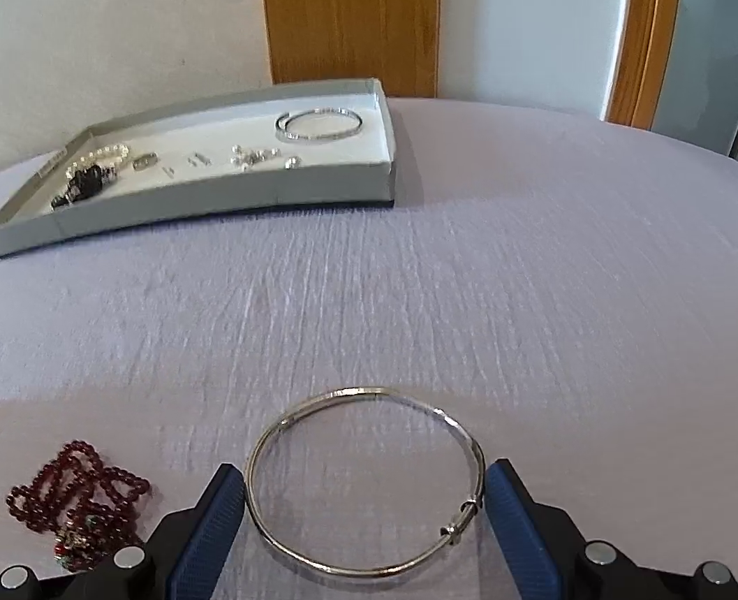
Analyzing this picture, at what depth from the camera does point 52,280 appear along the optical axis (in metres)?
0.21

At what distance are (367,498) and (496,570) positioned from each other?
46mm

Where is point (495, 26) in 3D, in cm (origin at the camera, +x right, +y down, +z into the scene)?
(12.4, -27.7, 35.5)

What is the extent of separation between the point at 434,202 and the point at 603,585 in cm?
21.6

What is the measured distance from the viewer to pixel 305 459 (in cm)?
13.2

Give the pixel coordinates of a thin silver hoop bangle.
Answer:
(366, 480)

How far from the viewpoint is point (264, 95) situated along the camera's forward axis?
36.0cm

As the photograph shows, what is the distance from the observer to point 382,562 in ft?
0.35

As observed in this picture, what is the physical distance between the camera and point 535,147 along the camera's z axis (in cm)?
31.7

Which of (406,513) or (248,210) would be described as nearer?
(406,513)

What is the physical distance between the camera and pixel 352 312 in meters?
0.18

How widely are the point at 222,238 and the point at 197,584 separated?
185mm

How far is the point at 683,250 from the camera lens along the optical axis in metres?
0.22

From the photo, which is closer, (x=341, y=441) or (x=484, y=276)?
(x=341, y=441)

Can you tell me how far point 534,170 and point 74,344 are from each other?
30.3cm

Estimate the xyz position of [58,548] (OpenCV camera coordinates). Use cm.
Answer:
(-10.4, 7.8, 9.7)

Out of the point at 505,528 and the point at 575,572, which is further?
the point at 505,528

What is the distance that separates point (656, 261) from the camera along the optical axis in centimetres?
21.3
